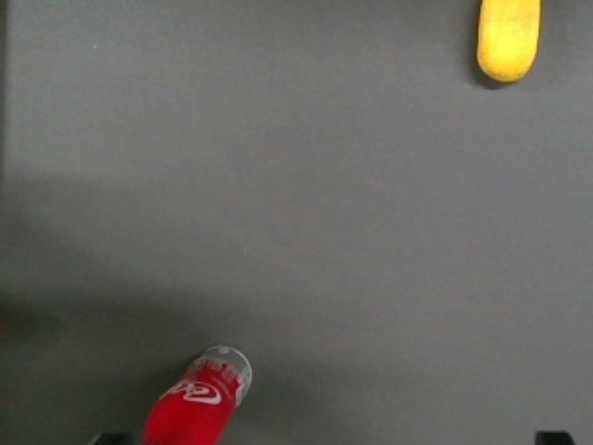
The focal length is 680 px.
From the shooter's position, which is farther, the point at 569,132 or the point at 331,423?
the point at 331,423

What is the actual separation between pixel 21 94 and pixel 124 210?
0.427ft

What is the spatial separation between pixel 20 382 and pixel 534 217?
47.8 cm

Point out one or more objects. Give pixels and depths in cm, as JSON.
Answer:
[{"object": "red bottle", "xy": [196, 414], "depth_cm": 48.7}]

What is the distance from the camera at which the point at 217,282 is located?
1.969 feet

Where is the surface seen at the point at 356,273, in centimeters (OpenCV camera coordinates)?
(5.2, 4.4, 58.2)

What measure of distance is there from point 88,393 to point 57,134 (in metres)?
0.231

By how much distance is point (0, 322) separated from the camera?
0.632 meters

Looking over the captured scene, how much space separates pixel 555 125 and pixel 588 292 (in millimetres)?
146

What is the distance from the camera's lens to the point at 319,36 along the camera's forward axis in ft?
1.836

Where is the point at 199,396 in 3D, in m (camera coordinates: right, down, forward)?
(-0.069, 0.126, 0.503)

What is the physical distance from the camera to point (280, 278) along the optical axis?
23.29 inches

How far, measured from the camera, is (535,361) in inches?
22.46

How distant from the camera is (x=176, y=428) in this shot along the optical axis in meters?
0.471

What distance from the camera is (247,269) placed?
59.5cm

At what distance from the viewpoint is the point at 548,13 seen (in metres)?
0.531

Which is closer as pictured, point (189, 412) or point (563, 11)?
point (189, 412)
